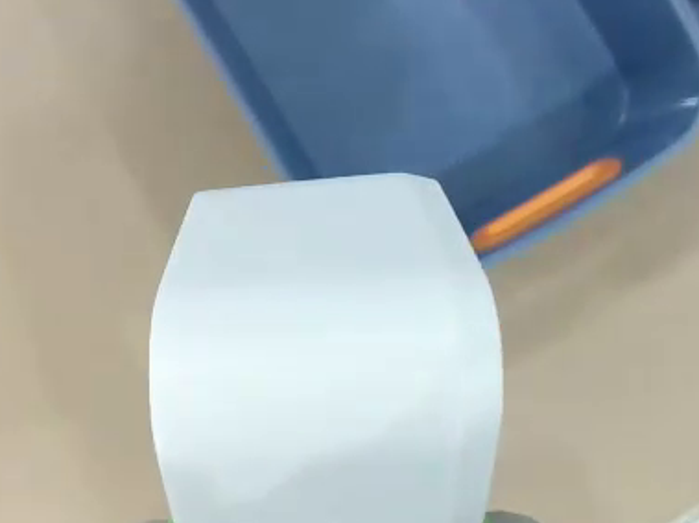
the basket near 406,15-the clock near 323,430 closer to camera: the clock
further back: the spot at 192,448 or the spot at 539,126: the spot at 539,126
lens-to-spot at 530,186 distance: 36.6 cm
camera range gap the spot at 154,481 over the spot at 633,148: 8.3 cm
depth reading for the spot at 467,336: 8.3 cm
